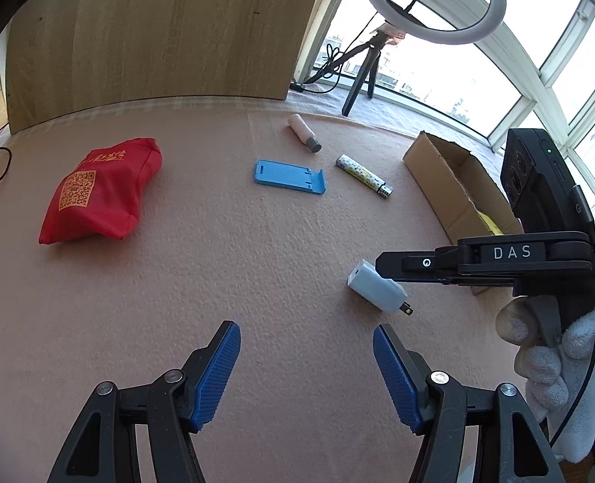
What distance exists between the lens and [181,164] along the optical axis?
0.250 m

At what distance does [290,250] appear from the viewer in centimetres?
22.8

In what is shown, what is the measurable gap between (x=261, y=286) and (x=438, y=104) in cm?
83.0

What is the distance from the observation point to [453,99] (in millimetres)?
639

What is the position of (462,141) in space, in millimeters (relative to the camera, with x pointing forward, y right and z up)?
(659, 534, 339)

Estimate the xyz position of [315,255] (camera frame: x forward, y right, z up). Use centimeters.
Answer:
(23.3, 1.6, -1.2)

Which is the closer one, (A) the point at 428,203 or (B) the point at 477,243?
(B) the point at 477,243

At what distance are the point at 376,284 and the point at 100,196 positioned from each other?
0.236 metres

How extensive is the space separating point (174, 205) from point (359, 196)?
0.206 m

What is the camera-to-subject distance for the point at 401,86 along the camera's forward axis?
23.24 inches

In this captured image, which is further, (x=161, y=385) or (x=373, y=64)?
(x=373, y=64)

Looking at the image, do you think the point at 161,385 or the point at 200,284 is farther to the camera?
the point at 200,284

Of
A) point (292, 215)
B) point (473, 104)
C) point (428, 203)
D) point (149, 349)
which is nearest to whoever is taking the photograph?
point (149, 349)

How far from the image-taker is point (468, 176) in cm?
41.5

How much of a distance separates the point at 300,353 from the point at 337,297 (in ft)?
0.198

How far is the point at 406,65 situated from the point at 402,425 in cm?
77.7

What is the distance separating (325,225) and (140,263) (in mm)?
178

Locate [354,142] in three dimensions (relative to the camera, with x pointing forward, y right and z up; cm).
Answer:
(37.6, 8.9, 15.8)

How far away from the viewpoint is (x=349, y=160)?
12.52 inches

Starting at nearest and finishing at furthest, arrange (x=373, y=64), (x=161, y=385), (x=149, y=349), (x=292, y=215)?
1. (x=161, y=385)
2. (x=149, y=349)
3. (x=292, y=215)
4. (x=373, y=64)

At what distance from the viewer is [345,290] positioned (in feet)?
0.723

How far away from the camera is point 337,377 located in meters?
0.174

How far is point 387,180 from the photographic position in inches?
13.36
